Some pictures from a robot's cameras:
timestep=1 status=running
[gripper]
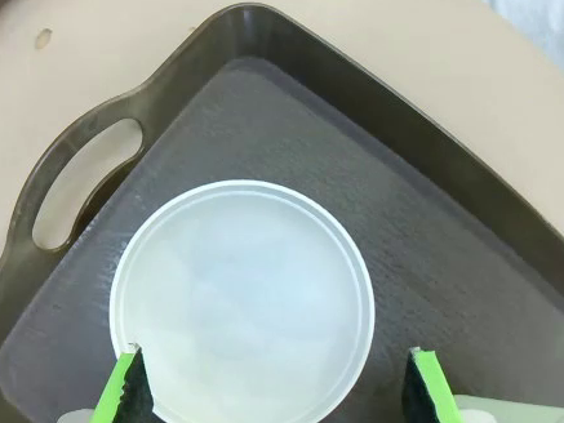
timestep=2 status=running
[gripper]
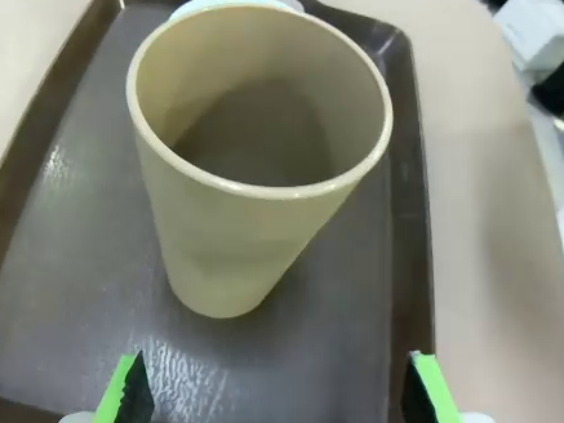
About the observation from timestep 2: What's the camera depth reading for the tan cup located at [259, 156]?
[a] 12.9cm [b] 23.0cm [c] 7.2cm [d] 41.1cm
[b]
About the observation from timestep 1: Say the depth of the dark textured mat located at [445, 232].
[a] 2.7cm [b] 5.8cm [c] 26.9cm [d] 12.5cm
[c]
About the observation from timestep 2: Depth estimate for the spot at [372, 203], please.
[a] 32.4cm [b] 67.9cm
[a]
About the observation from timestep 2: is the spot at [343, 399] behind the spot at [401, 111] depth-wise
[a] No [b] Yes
[a]
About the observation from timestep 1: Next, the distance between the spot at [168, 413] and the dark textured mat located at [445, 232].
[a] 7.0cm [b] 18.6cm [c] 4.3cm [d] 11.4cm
[b]
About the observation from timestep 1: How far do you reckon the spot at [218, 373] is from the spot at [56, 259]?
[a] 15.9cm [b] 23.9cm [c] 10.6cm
[c]
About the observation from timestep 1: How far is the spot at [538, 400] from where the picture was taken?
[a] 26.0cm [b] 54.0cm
[a]
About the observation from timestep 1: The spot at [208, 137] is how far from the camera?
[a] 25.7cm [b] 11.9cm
[a]
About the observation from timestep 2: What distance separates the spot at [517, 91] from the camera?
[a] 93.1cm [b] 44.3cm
[b]
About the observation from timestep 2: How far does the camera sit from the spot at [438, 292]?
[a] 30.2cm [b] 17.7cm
[a]
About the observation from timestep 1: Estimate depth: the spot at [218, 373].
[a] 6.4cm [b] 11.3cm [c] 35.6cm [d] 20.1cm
[d]
